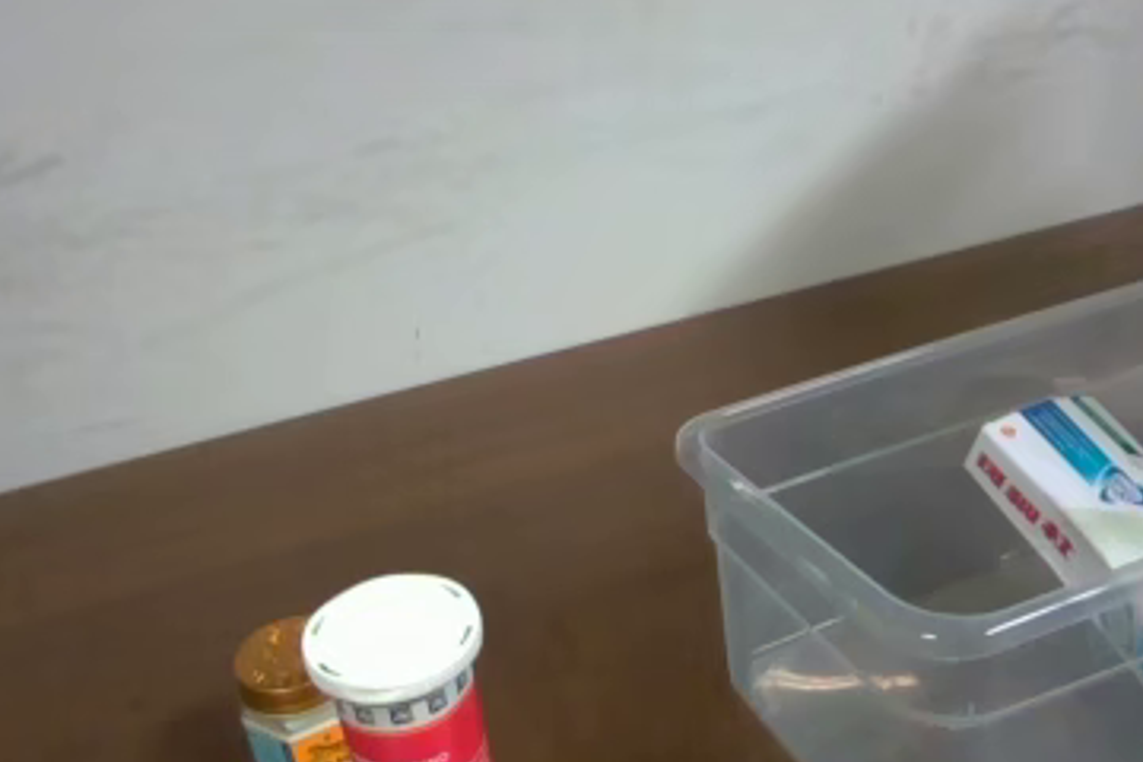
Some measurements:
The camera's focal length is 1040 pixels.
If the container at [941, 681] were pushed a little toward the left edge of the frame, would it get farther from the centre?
no
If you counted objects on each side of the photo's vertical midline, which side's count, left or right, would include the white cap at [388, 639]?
left
